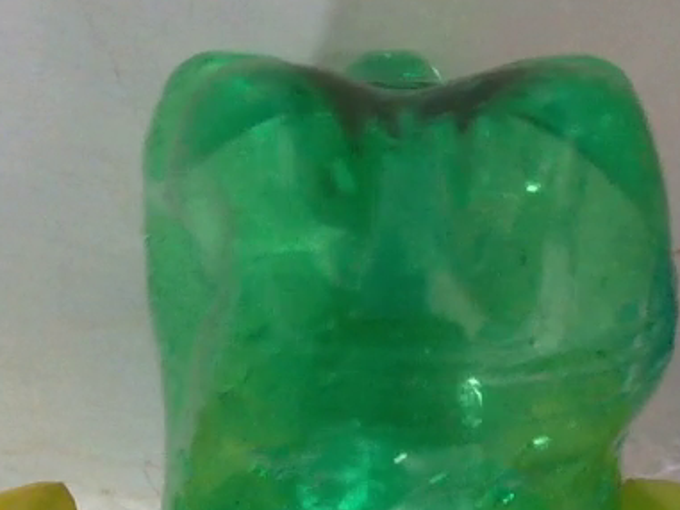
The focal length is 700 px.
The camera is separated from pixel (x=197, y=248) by 8.1 centimeters.
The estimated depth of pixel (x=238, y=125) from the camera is 7.7 centimeters.
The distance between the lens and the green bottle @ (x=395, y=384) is 6.9 centimeters.
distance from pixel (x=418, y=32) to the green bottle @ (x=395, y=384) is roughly 6.2 centimeters
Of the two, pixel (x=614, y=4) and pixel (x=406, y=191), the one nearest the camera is pixel (x=406, y=191).
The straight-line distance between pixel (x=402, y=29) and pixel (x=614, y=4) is 3.7 centimeters.
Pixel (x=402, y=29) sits 10.8 centimeters from the camera.
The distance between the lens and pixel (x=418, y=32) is 10.8 centimeters.
